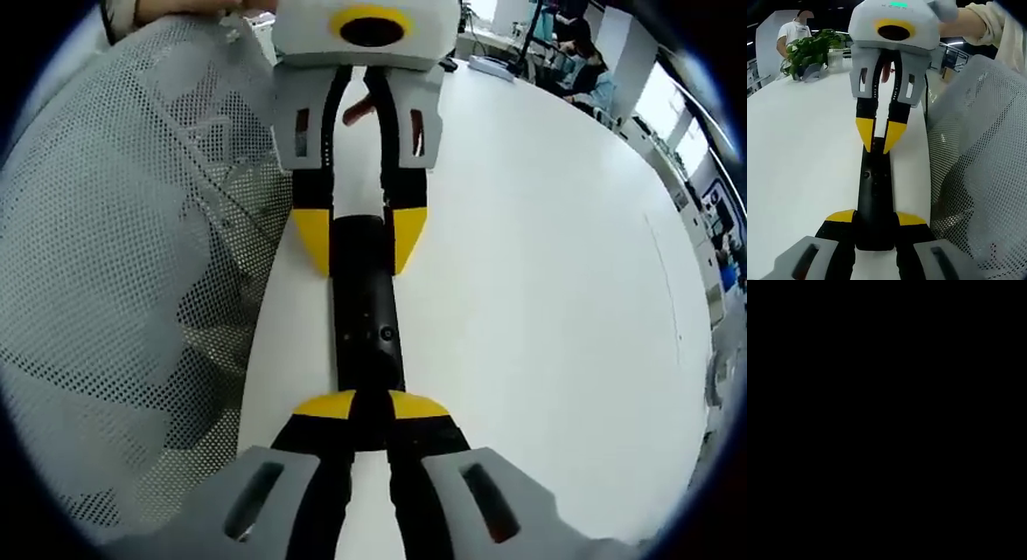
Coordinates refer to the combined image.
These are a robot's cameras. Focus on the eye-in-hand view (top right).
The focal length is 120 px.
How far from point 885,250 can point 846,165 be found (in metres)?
0.117

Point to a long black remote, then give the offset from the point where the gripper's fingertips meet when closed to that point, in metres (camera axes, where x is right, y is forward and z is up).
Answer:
[871,180], offset (-0.005, 0.016, 0.014)

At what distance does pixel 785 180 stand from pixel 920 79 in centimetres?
21.7

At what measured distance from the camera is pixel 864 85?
0.417 ft

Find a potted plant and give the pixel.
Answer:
(809,49)

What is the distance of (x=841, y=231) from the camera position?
0.059m

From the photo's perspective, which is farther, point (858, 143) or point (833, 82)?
point (833, 82)

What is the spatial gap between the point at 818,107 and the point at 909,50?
9.99 inches

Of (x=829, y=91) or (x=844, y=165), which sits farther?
(x=829, y=91)

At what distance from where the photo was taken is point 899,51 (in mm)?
107

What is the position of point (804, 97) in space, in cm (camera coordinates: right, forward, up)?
(-25.7, 31.2, 14.2)

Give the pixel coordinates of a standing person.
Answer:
(794, 32)

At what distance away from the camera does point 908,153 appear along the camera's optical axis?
190 millimetres

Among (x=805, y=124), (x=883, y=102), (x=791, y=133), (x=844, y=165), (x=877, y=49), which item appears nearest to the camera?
(x=877, y=49)

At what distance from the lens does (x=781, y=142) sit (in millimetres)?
170

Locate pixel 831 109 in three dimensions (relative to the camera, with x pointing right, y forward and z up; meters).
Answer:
(-0.127, 0.262, 0.074)

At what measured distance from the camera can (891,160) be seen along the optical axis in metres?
0.175

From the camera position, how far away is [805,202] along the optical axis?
10.9cm

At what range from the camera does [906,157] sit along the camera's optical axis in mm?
183

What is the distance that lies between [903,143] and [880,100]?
165 millimetres

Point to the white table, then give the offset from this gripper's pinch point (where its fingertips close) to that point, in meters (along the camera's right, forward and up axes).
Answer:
[782, 163], offset (-0.150, 0.021, 0.028)
